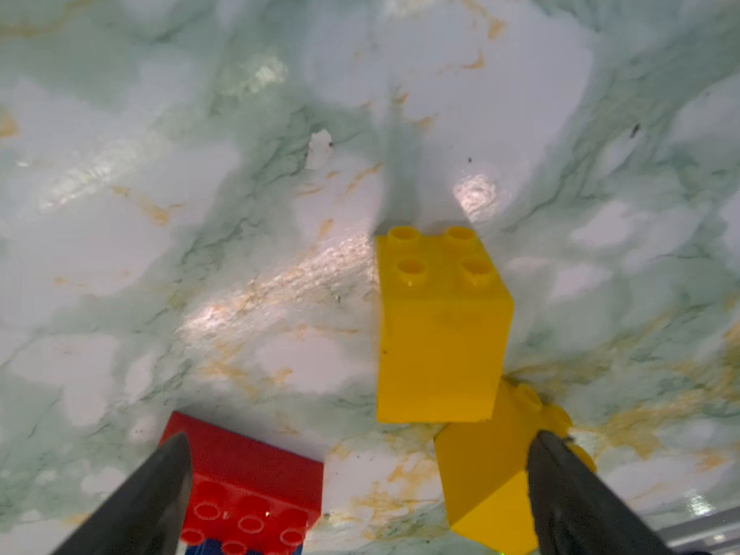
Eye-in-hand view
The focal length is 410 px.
offset from gripper axis to the square yellow brick at 445,294 (centimeters; positive means right and down): +2, -3
